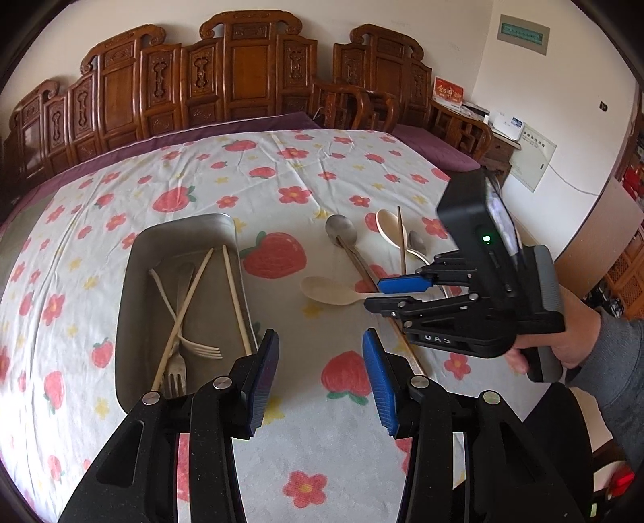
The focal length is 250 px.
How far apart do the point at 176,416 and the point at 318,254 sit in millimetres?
259

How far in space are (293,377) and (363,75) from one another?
4.965 feet

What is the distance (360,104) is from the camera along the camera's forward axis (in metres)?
0.70

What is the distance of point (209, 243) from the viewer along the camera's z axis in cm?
27.9

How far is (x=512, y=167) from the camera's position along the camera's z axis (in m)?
1.29

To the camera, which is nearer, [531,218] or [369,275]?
[369,275]

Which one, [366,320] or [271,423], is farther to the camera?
[366,320]

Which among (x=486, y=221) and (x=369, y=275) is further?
(x=369, y=275)

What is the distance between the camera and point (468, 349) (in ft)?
0.47

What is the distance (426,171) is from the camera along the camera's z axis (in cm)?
54.5

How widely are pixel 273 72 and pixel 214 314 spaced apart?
126.5 cm

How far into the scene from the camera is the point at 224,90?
0.90m

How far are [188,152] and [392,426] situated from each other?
639mm

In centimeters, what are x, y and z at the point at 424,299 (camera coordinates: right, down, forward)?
(12.4, 3.2, 28.1)

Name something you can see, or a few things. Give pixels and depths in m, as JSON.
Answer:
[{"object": "metal spoon", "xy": [341, 231], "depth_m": 0.325}, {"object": "cream spoon", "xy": [326, 291], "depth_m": 0.268}, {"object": "metal tray", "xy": [137, 282], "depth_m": 0.209}]

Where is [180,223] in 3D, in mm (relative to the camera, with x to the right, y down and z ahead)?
(-161, -58, 245)

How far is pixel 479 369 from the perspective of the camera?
224 millimetres

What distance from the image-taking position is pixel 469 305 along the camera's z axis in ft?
0.52
